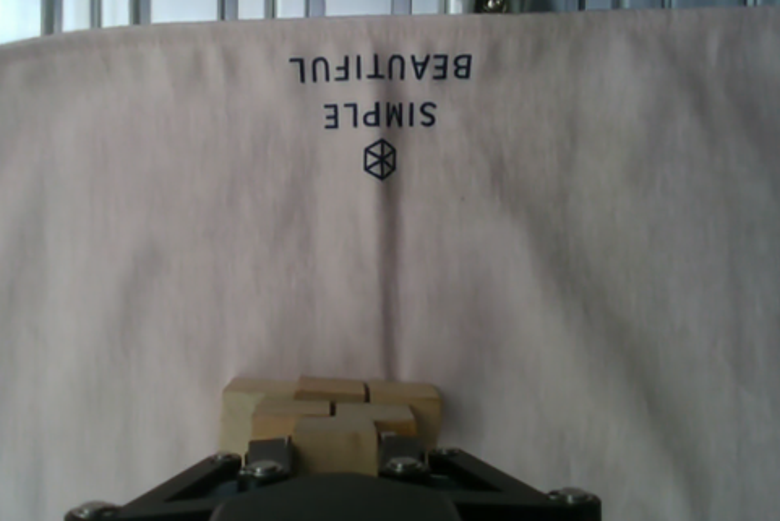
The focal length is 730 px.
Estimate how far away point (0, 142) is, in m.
0.33
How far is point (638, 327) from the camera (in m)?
0.34
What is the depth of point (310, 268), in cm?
33.5
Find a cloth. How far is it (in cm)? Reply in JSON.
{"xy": [117, 232], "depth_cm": 33.4}
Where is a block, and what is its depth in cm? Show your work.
Location: (318, 388)
Edges: (297, 387), (365, 392)
Span in the image = √((365 - 297)² + (392 - 387)²) = 68 px
True span ≈ 2.9 cm
Depth = focal length × true span / span in the image = 730 × 2.9 / 68 = 31.1 cm
